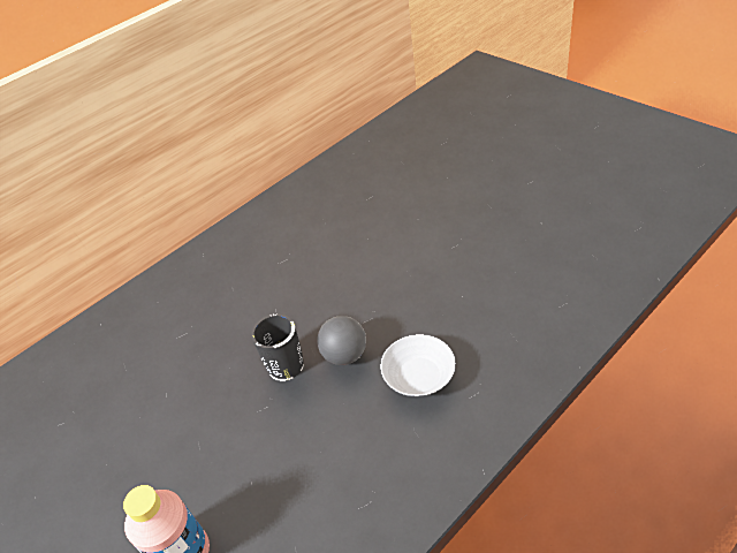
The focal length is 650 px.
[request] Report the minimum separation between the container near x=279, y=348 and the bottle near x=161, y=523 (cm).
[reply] 19
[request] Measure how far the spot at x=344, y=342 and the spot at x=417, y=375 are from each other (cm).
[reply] 10
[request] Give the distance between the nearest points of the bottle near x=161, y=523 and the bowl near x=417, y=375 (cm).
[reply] 25
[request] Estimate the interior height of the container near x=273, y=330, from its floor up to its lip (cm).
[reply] 7
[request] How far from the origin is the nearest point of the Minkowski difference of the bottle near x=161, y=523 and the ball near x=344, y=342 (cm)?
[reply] 23
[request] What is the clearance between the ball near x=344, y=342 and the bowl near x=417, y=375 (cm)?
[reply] 3
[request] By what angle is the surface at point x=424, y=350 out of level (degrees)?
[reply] 43
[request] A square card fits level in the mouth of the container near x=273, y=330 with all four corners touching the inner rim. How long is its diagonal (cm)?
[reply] 5
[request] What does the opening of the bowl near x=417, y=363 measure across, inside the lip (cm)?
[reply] 9
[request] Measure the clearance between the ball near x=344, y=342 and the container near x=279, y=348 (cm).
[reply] 2
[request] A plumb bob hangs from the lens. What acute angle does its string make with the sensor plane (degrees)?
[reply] 45
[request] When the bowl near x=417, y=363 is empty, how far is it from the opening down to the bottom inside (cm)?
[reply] 2
